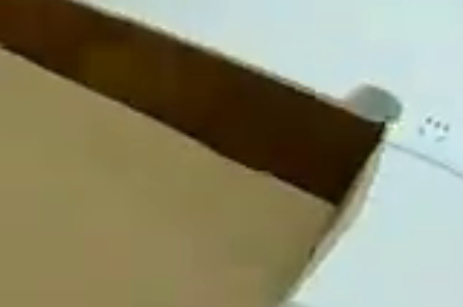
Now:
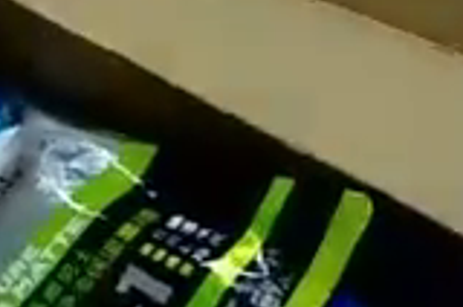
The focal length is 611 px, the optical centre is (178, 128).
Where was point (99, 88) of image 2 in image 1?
out of view
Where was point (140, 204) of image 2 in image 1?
out of view
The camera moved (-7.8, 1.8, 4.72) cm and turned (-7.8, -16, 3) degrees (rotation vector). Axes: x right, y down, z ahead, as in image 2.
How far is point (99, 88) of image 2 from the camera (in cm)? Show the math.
Match in image 1: out of view, so can't triangulate
Estimated depth ≈ 20.5 cm
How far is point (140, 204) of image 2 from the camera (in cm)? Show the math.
Match in image 1: out of view, so can't triangulate
Estimated depth ≈ 17.1 cm
